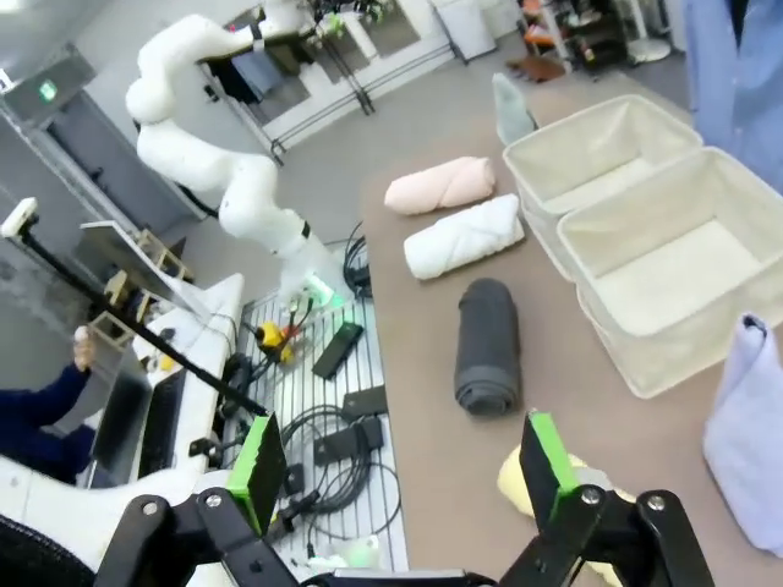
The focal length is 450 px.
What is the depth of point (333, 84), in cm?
399.0
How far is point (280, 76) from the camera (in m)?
3.834
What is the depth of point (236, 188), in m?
0.897
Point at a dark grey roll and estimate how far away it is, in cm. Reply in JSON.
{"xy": [488, 346], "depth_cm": 56.2}
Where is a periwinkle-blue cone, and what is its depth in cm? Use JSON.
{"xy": [749, 428], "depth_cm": 30.1}
